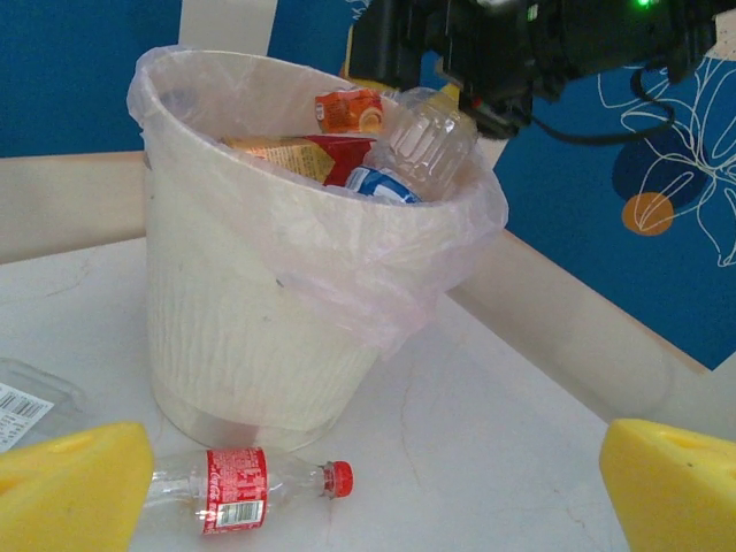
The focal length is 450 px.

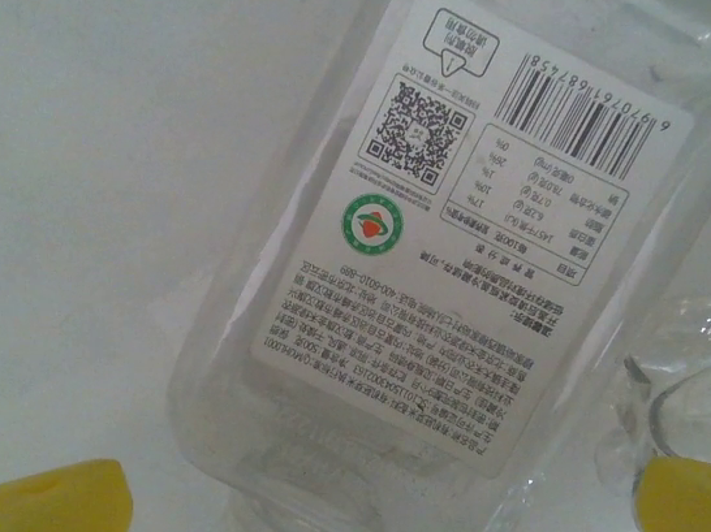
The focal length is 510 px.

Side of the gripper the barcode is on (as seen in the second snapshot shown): right
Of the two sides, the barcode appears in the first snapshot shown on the left.
